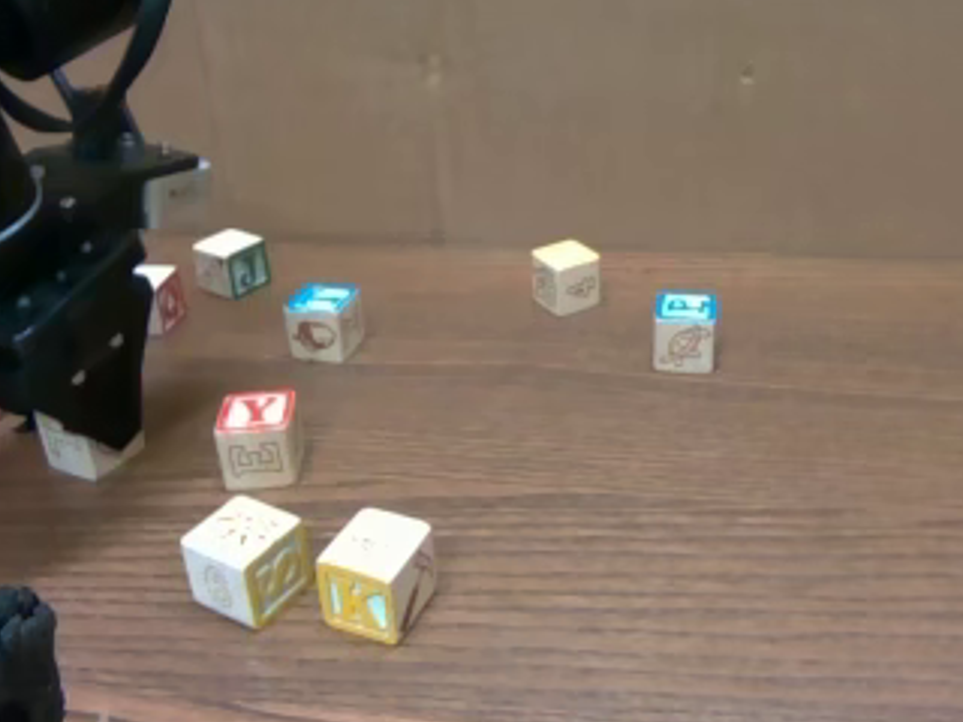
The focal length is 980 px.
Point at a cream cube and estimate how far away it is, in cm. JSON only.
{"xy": [248, 546], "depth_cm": 33.5}
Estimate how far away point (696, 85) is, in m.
0.59
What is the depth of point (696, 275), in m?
0.60
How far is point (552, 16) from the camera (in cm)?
58.0
